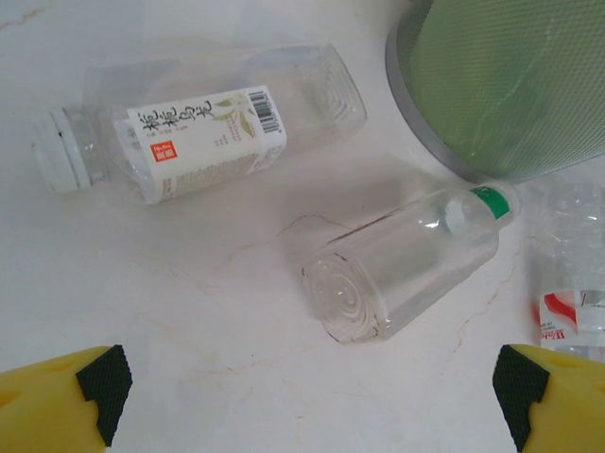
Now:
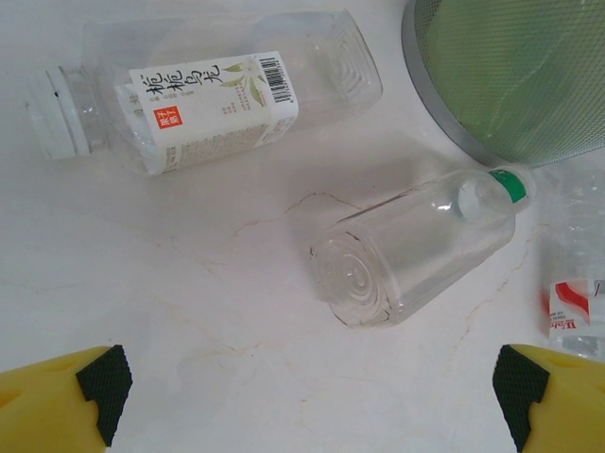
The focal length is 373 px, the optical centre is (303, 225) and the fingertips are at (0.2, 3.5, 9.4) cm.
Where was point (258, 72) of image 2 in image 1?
[248, 106]
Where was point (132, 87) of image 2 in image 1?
[130, 124]
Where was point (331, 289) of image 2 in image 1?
[323, 307]
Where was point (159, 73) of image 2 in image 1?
[155, 110]
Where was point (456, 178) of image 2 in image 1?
[440, 197]
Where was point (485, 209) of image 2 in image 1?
[471, 224]
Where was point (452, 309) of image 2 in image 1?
[443, 323]
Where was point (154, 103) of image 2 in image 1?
[150, 138]
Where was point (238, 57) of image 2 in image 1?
[229, 92]
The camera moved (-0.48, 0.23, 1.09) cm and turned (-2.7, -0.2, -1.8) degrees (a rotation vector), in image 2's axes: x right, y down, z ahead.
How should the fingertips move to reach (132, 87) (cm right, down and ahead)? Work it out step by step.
Same point in image 1: (130, 124)
Lens distortion: small
With the camera's turn undone = (130, 124) rotated by (2.7, 0.2, 1.8) degrees = (133, 100)
Disparity in y = 100 - 87 = 13 px
Pixels from centre = 100 - 225 = -125 px
Depth = (focal length * move down - pixels from centre * move ahead) / disparity = (373 * 0.23 - (-125) * 1.09) / 13 = (85.79 - (-136.25)) / 13 = 222.04 / 13 = 17.1 cm
Right of the camera = (x - centre x) * depth / focal length = (132 - 303) * 17.1 / 373 = -7.8 cm
Down from the camera = (y - centre y) * depth / focal length = (87 - 225) * 17.1 / 373 = -6.3 cm
Offset = (right, down, depth) - fingertips = (-7.8, -6.3, 17.1) - (0.2, 3.5, 9.4) = (-8.0, -9.8, 7.7) cm
Would closing now pinch that exact spot? no
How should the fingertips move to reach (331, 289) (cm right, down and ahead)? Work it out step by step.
Same point in image 1: (323, 307)
Lens distortion: small
With the camera's turn undone = (323, 307) rotated by (2.7, 0.2, 1.8) degrees = (322, 289)
Disparity in x = 322 - 331 = -9 px, too small to triangulate
Depth ~ 21.6 cm
Right of the camera = (x - centre x) * depth / focal length = (331 - 303) * 21.6 / 373 = 1.6 cm
Down from the camera = (y - centre y) * depth / focal length = (289 - 225) * 21.6 / 373 = 3.7 cm
Offset = (right, down, depth) - fingertips = (1.6, 3.7, 21.6) - (0.2, 3.5, 9.4) = (1.4, 0.2, 12.2) cm
Would closing now pinch that exact spot? no
